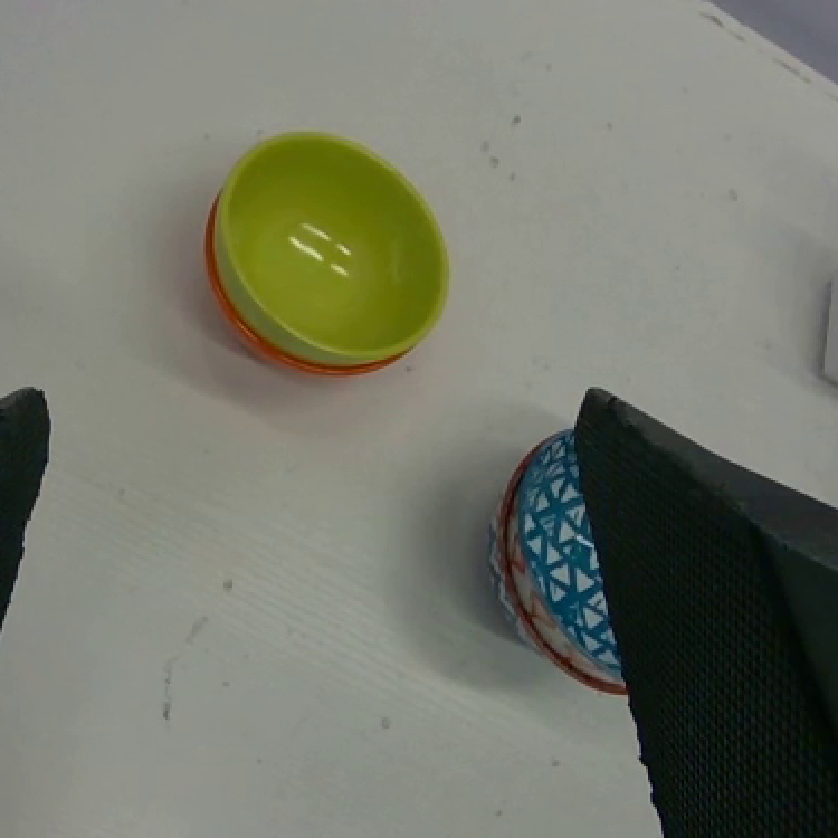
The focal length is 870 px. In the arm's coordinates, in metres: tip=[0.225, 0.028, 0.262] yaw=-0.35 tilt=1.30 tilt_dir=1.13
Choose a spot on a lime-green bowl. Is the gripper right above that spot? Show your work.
Lime-green bowl: at (331, 262)
Where the gripper would land: (129, 609)
Gap right in the picture ≈ 0.076 m
Gap up in the picture ≈ 0.161 m
Picture right, in the arm's axes = (cos(yaw), sin(yaw)) = (cos(-0.35), sin(-0.35)) = (0.939, -0.343)
Picture up, in the arm's axes = (-sin(yaw), cos(yaw)) = (0.343, 0.939)
Move = gap right · picture right + gap up · picture up = 0.076 · (0.939, -0.343) + 0.161 · (0.343, 0.939) = (0.127, 0.125) m
Target = tip + move = (0.225, 0.028) + (0.127, 0.125) = (0.352, 0.153) m
Distance to move = √(0.127² + 0.125²) = 0.178 m
Lined up (within 0.02 m)? 0.178 ≥ 0.02, so no
